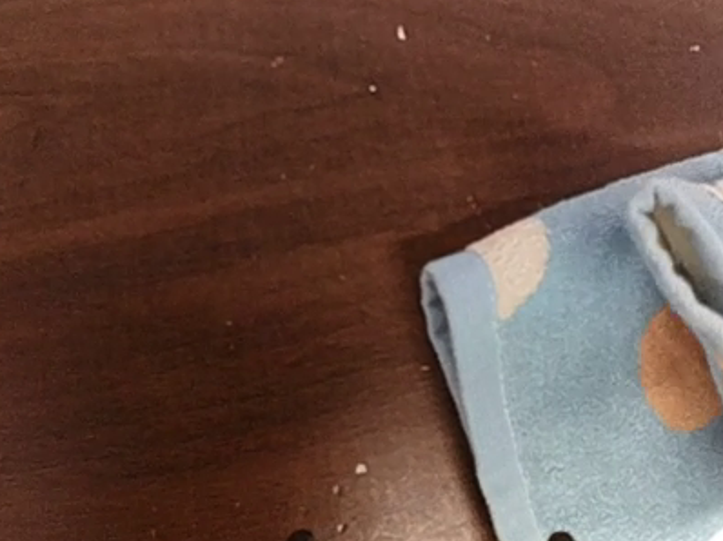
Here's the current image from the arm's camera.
### What is the distance between the camera and point x=15, y=160? Use inches. Tell me briefly.
It's 5.8 in away.

### Say the depth of point x=264, y=345. Use inches. Tell me briefly.
The camera is 6.1 in from point x=264, y=345.

### From the camera, how far is point x=631, y=293? Use inches. Tell me briefly.
The camera is 6.7 in from point x=631, y=293.

### Quick sanity check: point x=40, y=365 more than 3 in out from the camera?
yep

